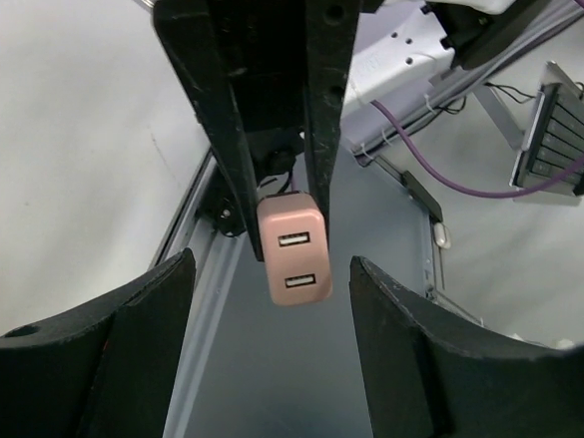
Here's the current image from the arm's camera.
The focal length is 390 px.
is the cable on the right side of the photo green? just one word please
no
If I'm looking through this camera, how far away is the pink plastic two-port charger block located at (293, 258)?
It's about 6.1 in away.
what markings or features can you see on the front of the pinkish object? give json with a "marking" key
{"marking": "two small rectangular slots"}
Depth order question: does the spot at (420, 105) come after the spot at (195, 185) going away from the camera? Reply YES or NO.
YES
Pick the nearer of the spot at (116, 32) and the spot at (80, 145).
The spot at (80, 145) is in front.
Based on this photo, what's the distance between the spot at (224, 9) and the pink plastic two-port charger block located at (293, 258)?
Best guess: 3.8 in.
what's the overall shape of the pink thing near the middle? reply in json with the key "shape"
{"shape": "rounded rectangular block"}
